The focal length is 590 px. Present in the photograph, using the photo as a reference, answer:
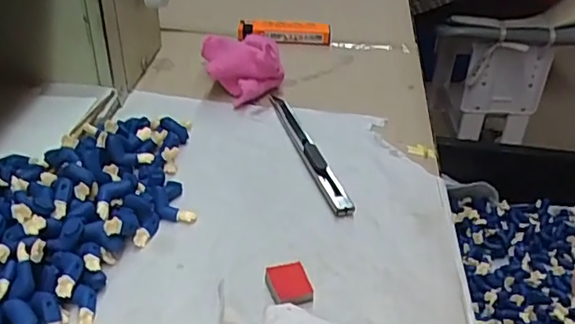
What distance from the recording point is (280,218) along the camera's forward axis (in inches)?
12.93

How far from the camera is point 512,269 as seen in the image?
62.2 cm

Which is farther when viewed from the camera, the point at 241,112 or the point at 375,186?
the point at 241,112

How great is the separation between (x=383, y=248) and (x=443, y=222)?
4.3 cm

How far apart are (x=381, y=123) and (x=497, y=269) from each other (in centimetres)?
30.1

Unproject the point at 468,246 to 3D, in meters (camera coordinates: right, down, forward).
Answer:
(0.197, 0.092, 0.641)

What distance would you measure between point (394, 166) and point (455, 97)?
5.004ft

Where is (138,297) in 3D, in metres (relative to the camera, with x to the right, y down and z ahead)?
(-0.070, 0.064, 0.279)

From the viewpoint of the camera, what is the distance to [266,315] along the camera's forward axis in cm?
26.2

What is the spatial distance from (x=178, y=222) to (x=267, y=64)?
15.2 centimetres

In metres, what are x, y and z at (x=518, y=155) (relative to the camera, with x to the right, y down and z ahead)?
(0.262, -0.008, 0.669)

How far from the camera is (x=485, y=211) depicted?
69.5 cm

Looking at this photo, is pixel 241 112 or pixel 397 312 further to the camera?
pixel 241 112

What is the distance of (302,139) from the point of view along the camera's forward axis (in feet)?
1.242

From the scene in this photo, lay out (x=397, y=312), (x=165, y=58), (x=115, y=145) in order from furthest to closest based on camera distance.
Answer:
1. (x=165, y=58)
2. (x=115, y=145)
3. (x=397, y=312)

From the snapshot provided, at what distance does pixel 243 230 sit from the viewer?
321 mm

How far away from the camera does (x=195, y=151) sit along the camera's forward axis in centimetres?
37.7

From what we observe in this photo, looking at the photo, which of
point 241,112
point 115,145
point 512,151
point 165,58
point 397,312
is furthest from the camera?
point 512,151

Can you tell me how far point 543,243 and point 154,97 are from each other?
46.2 cm

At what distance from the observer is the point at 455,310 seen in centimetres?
27.6

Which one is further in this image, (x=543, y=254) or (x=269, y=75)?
(x=543, y=254)

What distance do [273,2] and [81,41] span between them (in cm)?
71.4

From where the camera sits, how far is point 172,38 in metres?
0.503
